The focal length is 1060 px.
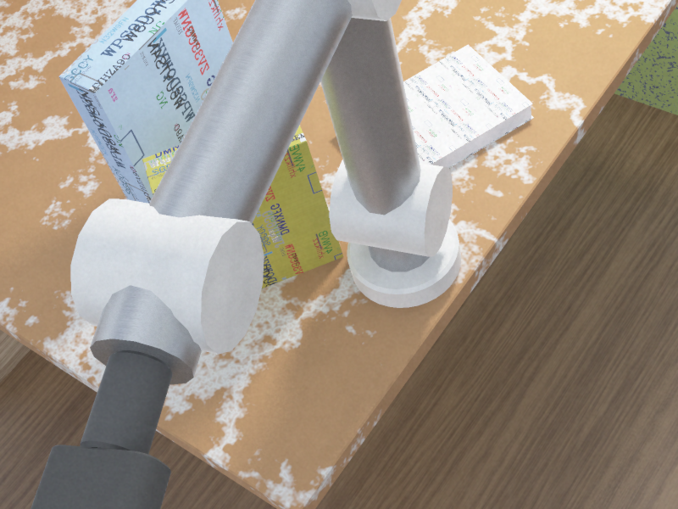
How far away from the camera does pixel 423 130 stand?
1.282 metres

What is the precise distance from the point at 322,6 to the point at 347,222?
0.329m

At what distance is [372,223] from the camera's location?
1080mm

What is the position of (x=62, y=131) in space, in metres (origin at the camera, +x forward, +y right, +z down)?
(1.439, -0.376, -0.166)

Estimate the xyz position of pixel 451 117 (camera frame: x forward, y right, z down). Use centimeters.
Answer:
(128.6, 13.6, -16.6)

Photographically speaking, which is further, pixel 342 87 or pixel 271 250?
pixel 271 250

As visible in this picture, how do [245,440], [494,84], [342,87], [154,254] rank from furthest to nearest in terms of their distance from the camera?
[494,84]
[245,440]
[342,87]
[154,254]

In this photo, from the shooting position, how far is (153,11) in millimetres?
1109

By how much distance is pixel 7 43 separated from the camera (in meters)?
1.574

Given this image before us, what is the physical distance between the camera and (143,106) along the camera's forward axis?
1119mm

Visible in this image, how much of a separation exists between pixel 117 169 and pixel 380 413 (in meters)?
0.397

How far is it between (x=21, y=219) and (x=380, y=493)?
0.749 metres

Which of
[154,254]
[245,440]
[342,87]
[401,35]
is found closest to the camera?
[154,254]

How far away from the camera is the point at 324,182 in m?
1.297

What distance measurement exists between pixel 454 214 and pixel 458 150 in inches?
3.28

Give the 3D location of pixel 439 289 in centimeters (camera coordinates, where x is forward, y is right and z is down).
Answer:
(115.6, 11.0, 3.8)

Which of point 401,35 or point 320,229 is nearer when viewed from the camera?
point 320,229

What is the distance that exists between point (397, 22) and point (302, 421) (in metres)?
0.602

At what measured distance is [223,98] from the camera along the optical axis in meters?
0.774

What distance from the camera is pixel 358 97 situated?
3.071ft

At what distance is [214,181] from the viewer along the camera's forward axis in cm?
75.0

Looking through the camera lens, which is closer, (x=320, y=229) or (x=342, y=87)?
(x=342, y=87)

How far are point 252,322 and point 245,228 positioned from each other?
1.510ft
